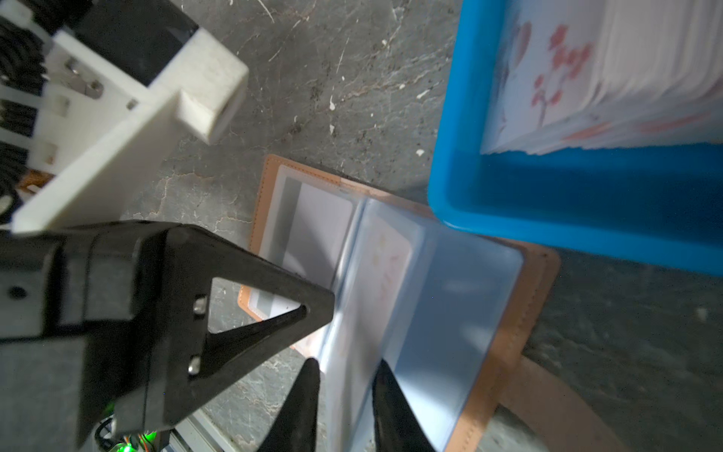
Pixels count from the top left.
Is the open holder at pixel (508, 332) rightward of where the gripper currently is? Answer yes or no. Yes.
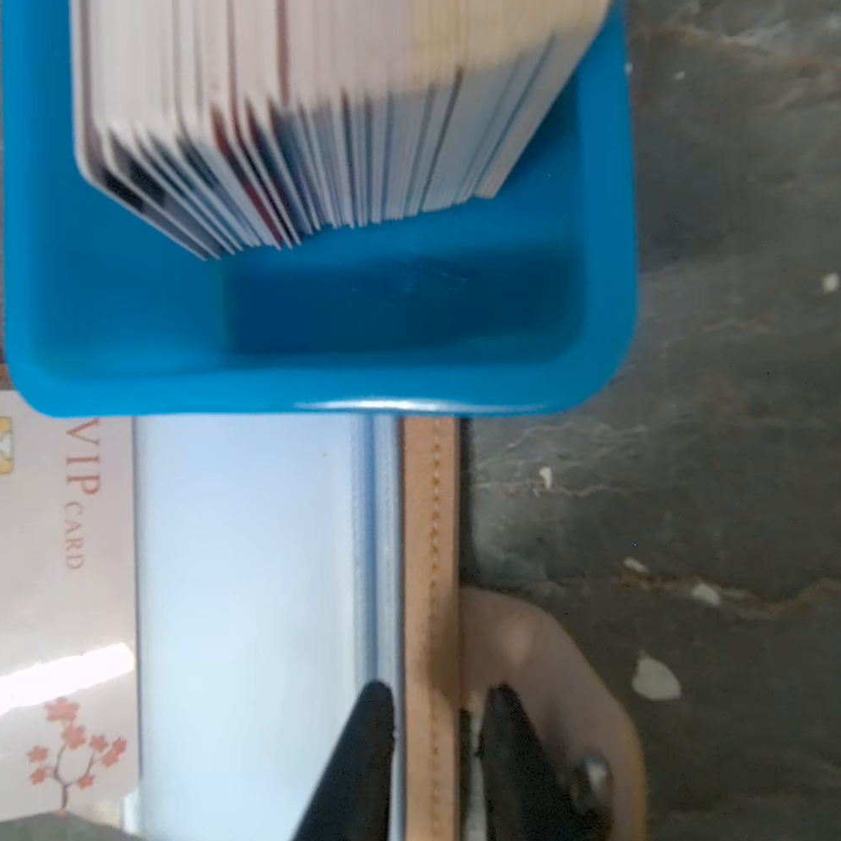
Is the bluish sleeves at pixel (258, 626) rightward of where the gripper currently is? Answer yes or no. No.
